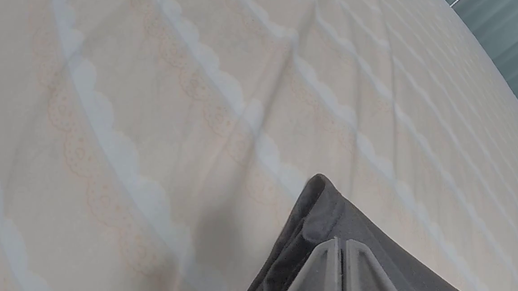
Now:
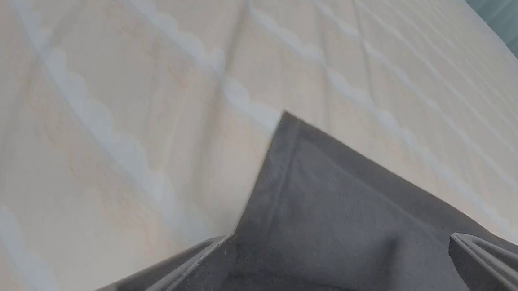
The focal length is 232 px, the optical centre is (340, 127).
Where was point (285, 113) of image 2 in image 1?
[314, 177]
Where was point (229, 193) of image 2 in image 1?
[247, 257]
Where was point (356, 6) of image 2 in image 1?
[392, 63]
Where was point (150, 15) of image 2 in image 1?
[192, 45]
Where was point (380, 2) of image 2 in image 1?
[415, 60]
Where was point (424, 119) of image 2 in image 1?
[438, 193]
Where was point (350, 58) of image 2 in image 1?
[380, 123]
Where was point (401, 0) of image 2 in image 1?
[435, 58]
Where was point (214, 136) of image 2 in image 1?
[241, 197]
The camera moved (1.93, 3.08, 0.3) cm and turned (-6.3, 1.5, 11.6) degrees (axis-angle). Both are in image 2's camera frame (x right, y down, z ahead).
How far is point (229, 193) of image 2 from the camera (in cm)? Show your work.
In image 1: (247, 257)
Lens distortion: too large to triangulate
Estimated depth ≈ 11.1 cm
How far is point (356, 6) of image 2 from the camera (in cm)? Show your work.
In image 1: (392, 63)
Lens distortion: too large to triangulate
Estimated depth ≈ 28.0 cm
